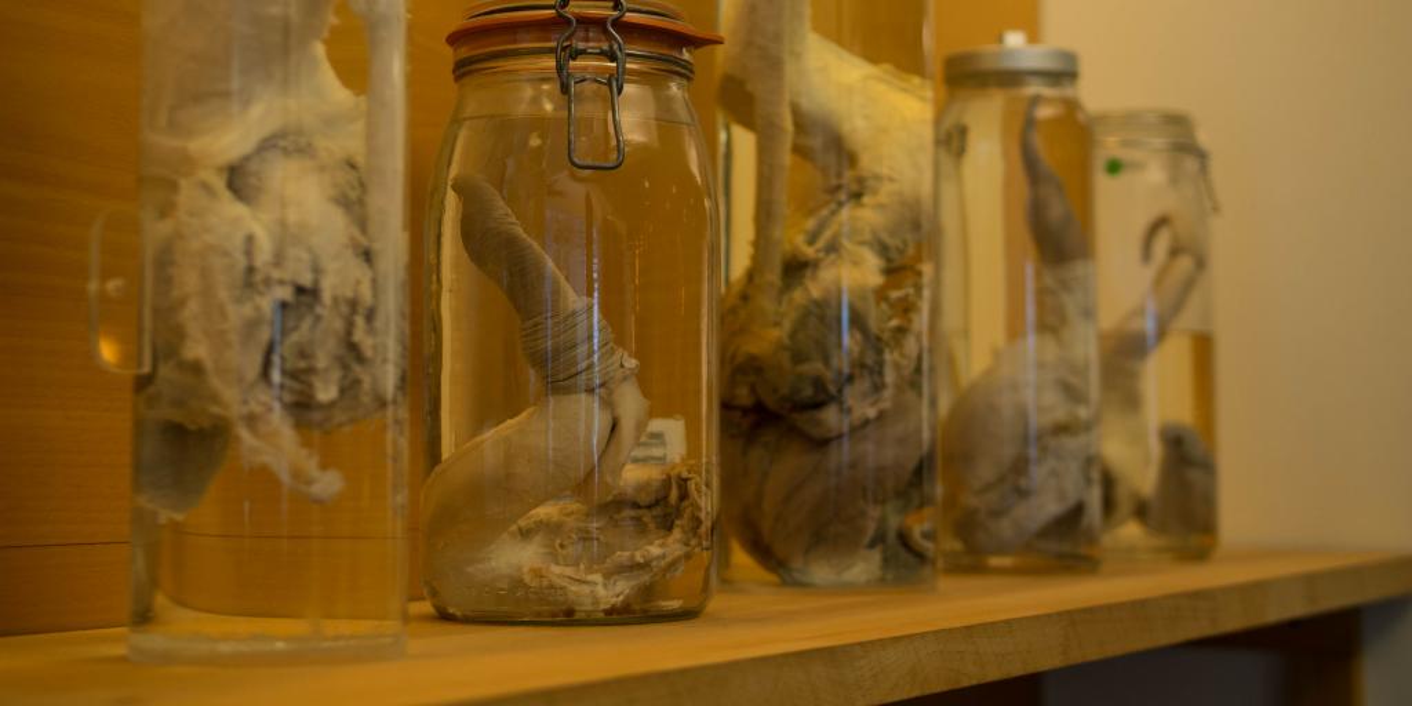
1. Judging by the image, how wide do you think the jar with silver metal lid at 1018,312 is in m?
0.09 m
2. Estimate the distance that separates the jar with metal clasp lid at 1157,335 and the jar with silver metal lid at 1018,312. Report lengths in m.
0.17 m
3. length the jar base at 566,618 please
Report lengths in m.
0.11 m
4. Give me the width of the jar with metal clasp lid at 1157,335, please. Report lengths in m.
0.07 m
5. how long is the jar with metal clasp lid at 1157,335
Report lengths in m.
0.28 m
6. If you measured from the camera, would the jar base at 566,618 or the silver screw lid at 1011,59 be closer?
the jar base
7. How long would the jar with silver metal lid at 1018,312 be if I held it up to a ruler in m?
0.30 m
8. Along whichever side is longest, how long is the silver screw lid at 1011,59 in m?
0.08 m
